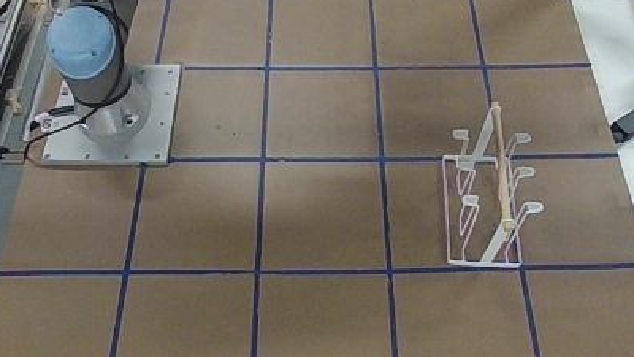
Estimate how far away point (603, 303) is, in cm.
102.6
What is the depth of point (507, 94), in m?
1.258
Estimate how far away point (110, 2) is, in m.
1.072
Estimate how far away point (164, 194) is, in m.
1.143
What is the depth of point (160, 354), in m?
0.991
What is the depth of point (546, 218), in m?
1.111
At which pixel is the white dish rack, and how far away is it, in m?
(487, 218), 1.107 m
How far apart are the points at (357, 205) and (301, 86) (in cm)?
31.3
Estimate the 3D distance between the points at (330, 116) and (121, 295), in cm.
54.2
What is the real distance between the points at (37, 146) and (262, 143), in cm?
45.7
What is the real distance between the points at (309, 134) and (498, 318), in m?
0.512
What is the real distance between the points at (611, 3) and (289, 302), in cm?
114.6
